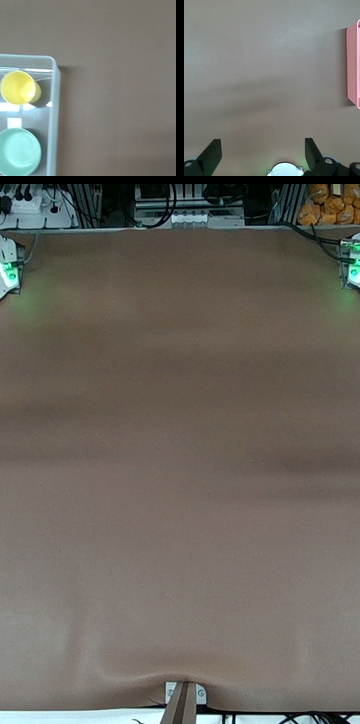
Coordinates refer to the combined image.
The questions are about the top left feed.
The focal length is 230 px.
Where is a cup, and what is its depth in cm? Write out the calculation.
Position in the image: (19, 87)
Edges: (20, 71), (20, 104)
Size in the image = 104 − 71 = 33 px
Actual size ≈ 8.1 cm
Distance = focal length × actual size / size in the image = 230 × 8.1 / 33 = 56.5 cm
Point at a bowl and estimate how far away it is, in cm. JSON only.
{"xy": [15, 153], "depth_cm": 58.6}
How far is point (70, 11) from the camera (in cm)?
59.0
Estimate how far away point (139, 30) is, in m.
0.593
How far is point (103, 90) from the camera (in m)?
0.591
